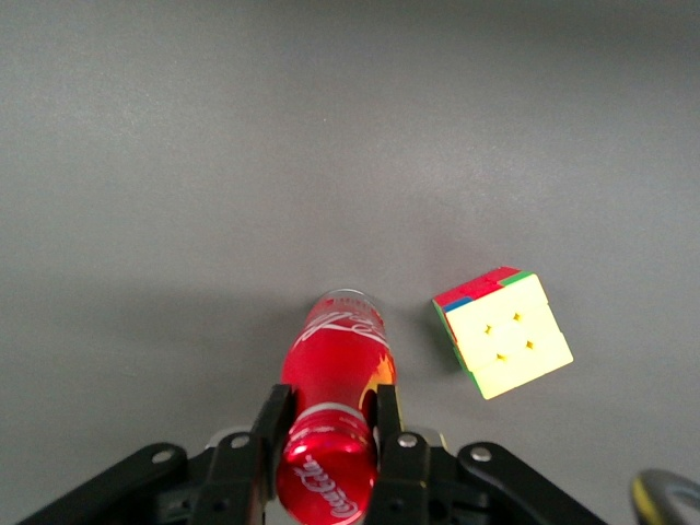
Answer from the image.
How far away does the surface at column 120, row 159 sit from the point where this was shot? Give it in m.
0.288m
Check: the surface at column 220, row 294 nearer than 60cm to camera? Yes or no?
Yes
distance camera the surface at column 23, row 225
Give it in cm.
29.3cm
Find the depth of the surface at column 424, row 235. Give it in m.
0.288m
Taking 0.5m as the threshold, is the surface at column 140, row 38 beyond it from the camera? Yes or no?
No
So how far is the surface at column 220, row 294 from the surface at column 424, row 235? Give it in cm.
14.8cm
